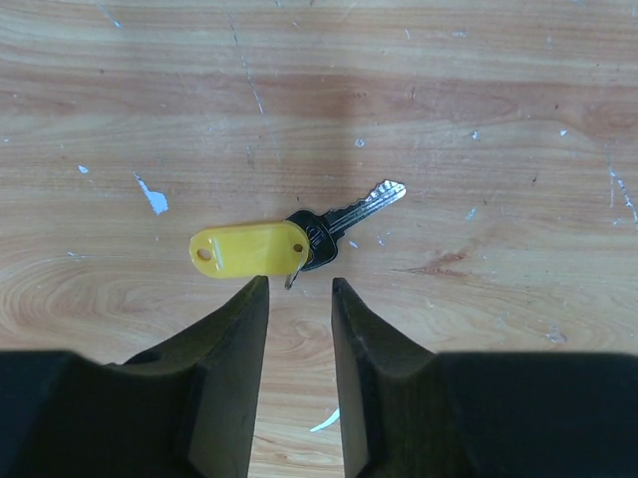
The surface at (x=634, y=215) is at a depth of 14 cm.
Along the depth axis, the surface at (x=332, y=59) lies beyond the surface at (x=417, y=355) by 5 cm.
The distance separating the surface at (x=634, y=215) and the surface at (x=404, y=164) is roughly 9 cm.
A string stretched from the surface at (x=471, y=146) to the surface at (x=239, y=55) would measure 8 cm.
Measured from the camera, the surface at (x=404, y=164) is 14 cm away.
